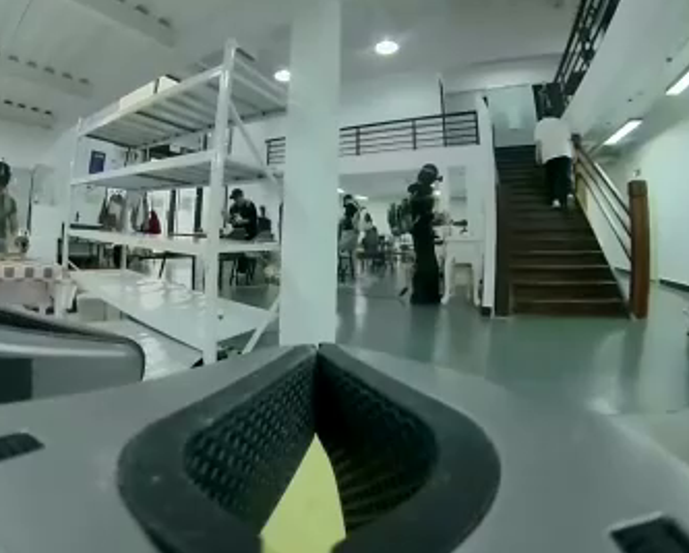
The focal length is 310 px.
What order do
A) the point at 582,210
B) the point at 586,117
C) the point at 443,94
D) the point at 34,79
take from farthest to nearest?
the point at 443,94 → the point at 582,210 → the point at 586,117 → the point at 34,79

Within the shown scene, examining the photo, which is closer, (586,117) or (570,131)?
(586,117)

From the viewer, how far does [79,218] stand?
14.907ft

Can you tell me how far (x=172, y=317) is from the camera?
5.396 ft

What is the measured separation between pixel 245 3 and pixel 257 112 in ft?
3.070

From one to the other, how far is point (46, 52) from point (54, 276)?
2.622 meters

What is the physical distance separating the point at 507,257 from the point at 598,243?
151.2 centimetres

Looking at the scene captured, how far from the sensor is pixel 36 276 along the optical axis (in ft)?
5.431

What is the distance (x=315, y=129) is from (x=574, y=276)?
3.180 m

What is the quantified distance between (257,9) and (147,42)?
47.00 inches

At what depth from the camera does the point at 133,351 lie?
122 mm

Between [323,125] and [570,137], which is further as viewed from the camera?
[570,137]

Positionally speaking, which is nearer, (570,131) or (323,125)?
(323,125)

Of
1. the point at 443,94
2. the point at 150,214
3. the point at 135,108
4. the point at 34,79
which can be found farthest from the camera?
the point at 443,94

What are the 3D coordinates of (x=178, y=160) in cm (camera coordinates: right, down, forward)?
(-81.6, -53.8, 133.3)

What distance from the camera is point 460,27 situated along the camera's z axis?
5340 mm

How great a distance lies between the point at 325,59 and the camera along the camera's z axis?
4.954ft

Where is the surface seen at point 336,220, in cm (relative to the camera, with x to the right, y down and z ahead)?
(-4.5, -31.1, 174.9)

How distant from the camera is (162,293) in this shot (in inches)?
82.70

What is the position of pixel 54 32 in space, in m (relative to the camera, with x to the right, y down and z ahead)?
(-2.793, -2.135, 1.636)

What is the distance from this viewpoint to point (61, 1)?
1.180 meters

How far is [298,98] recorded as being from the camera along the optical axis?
5.013 ft

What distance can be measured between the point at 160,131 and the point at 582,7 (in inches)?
196.94
